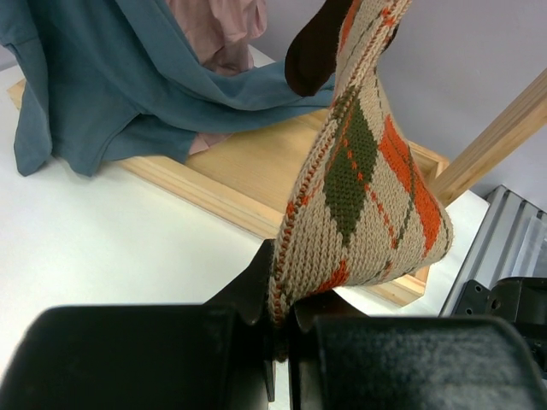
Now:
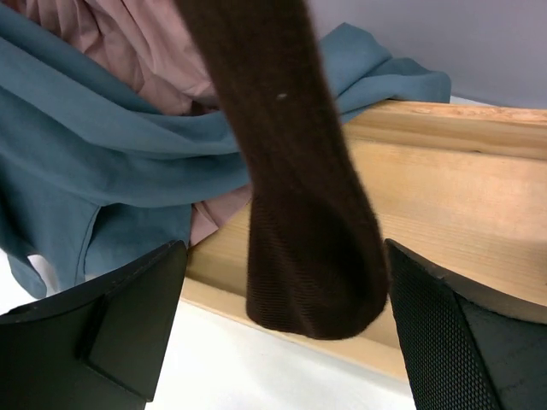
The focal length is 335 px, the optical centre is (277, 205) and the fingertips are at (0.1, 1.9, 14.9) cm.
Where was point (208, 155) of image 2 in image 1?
[222, 104]
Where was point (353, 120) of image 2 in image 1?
[312, 113]
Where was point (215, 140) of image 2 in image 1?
[231, 96]
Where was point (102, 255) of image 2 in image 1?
[124, 145]
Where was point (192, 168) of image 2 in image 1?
[206, 109]
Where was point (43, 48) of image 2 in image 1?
out of view
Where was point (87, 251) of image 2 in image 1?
[113, 139]
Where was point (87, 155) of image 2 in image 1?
[146, 76]
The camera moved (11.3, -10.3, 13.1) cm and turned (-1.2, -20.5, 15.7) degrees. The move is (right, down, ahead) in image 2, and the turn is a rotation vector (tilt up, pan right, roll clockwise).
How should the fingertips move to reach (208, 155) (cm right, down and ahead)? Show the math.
In image 1: (222, 104)
Lens distortion: small
Without the rotation = (222, 104) rotated by (1.2, 20.5, -15.7) degrees = (315, 99)
Disparity in x = 315 - 208 = 107 px
Pixels from centre = 315 - 277 = 38 px
Depth = (focal length × move right - pixels from centre × move ahead) / disparity = (335 × 11.3 - 38 × 13.1) / 107 = (3785.5 - 497.8) / 107 = 3287.7 / 107 = 30.7 cm
Right of the camera = (x - centre x) × depth / focal length = (208 - 277) × 30.7 / 335 = -6.3 cm
Down from the camera = (y - centre y) × depth / focal length = (155 - 205) × 30.7 / 335 = -4.6 cm
From the fingertips = (right, down, depth) - fingertips = (-6.3, -4.6, 30.7) - (0.1, 1.9, 14.9) = (-6.4, -6.5, 15.8) cm
Would the fingertips close on that exact spot? no
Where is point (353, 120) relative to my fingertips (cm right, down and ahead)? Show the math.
In image 1: (312, 113)
Lens distortion: small
Without the rotation = (312, 113) rotated by (1.2, 20.5, -15.7) degrees = (411, 72)
Disparity in x = 411 - 353 = 58 px
Pixels from centre = 411 - 277 = 134 px
Depth = (focal length × move right - pixels from centre × move ahead) / disparity = (335 × 11.3 - 134 × 13.1) / 58 = (3785.5 - 1755.4) / 58 = 2030.1 / 58 = 35.0 cm
Right of the camera = (x - centre x) × depth / focal length = (353 - 277) × 35.0 / 335 = 7.9 cm
Down from the camera = (y - centre y) × depth / focal length = (120 - 205) × 35.0 / 335 = -8.9 cm
From the fingertips = (right, down, depth) - fingertips = (7.9, -8.9, 35.0) - (0.1, 1.9, 14.9) = (7.8, -10.8, 20.1) cm
Would the fingertips close on that exact spot? no
